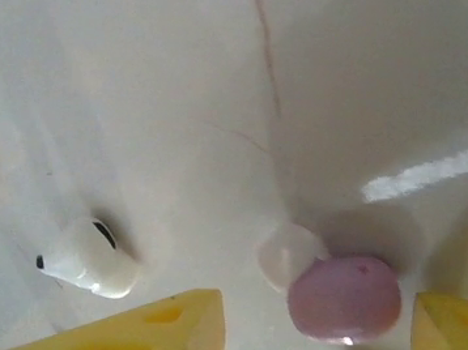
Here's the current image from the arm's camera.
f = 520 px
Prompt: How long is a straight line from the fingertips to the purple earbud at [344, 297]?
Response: approx 0.3 inches

